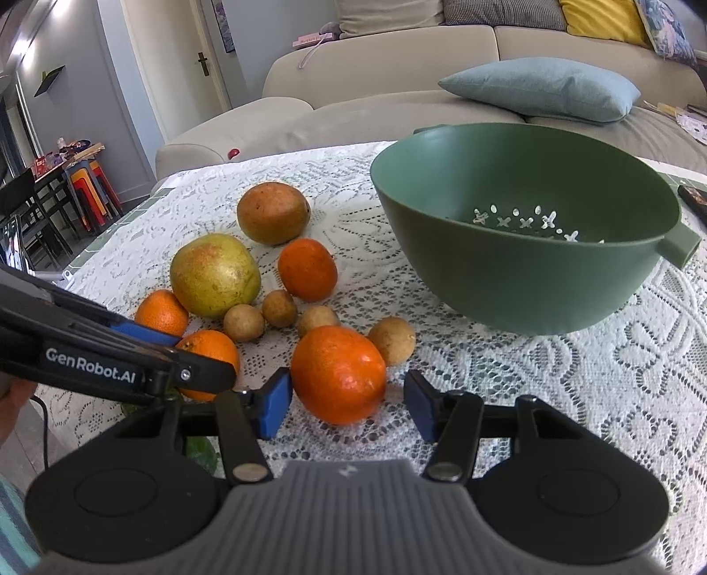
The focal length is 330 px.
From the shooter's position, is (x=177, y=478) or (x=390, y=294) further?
(x=390, y=294)

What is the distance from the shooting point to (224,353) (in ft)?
0.584

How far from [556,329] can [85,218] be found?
3109 millimetres

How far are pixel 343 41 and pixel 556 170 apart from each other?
124.5cm

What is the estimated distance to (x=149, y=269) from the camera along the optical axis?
0.345 metres

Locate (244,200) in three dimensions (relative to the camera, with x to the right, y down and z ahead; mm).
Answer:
(-95, -88, 282)

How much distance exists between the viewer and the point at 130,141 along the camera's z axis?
1850mm

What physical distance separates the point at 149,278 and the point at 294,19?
4.889ft

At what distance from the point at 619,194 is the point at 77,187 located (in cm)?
299.4

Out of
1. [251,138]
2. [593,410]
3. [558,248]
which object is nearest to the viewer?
[558,248]

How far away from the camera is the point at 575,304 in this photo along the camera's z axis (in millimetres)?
123

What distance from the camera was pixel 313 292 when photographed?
0.218m

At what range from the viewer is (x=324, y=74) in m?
1.103

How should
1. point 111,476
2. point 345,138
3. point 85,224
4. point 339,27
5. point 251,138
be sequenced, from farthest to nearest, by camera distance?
point 85,224 > point 339,27 > point 251,138 > point 345,138 > point 111,476

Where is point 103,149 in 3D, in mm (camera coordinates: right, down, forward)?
(-1990, -1201, 1927)

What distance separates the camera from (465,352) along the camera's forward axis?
174 mm

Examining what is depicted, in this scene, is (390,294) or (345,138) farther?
(345,138)

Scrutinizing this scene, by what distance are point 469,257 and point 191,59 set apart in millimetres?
3156

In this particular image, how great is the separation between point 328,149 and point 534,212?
0.407m

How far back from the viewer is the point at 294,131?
725mm

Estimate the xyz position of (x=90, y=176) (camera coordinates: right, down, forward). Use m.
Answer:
(-2.018, -0.951, 1.864)

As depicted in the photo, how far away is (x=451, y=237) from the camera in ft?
0.415

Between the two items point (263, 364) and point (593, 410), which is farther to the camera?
point (263, 364)
